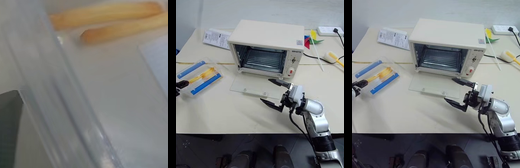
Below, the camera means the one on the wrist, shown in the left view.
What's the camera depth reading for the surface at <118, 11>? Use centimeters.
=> 15.6 cm.
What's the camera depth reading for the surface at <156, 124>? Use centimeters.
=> 15.2 cm.
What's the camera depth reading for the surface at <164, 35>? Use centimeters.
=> 16.8 cm.
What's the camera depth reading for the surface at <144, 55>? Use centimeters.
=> 16.1 cm.
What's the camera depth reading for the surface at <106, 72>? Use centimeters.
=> 15.3 cm.
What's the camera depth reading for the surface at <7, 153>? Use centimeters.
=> 8.3 cm.
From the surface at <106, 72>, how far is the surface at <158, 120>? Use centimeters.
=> 3.6 cm.
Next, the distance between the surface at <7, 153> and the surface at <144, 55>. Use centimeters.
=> 10.1 cm.
